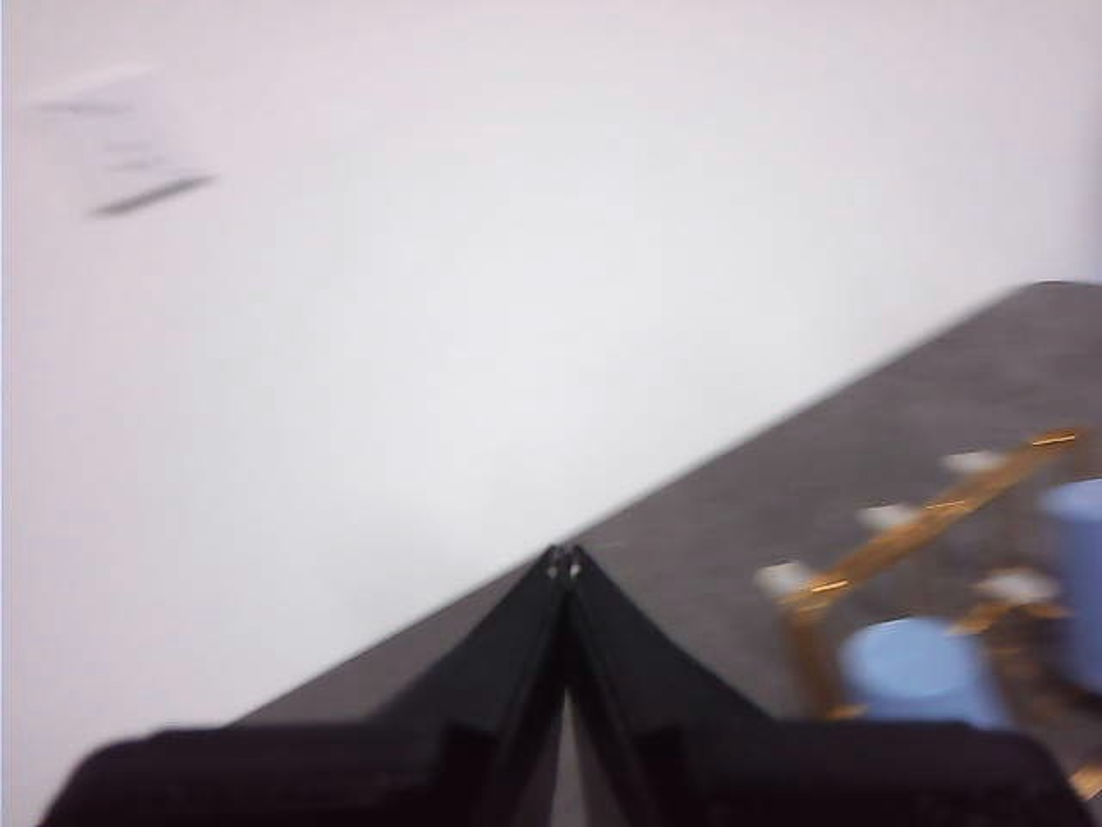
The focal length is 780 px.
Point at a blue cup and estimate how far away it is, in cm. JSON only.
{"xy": [1070, 507], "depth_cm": 44.2}
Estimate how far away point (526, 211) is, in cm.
75.3
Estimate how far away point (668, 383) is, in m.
0.883
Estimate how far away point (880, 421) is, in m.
0.868
